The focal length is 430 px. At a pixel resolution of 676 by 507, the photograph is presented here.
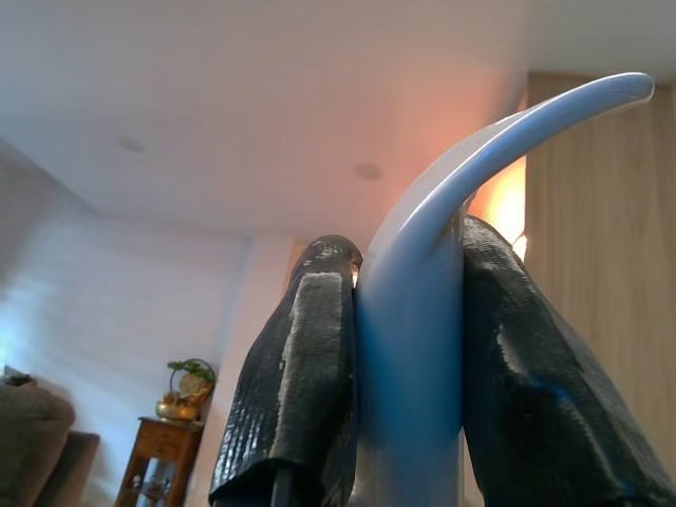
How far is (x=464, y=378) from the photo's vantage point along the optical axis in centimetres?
7.0

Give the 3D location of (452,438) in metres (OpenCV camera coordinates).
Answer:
(0.020, 0.033, 0.073)

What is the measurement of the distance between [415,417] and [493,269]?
2.8 cm

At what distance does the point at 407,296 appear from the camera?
0.067 metres

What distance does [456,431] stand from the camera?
0.073m

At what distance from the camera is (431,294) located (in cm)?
6.8

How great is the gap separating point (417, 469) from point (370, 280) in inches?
1.33

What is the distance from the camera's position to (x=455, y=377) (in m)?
0.071

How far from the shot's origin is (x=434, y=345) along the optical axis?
0.069 meters

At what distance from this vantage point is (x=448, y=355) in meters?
0.069

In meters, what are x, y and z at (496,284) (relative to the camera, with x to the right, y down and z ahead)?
(0.025, 0.006, 0.067)

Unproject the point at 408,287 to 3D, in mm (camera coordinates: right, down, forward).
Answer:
(11, 7, 67)

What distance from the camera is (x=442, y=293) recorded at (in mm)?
68

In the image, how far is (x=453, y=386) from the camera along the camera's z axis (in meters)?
0.071
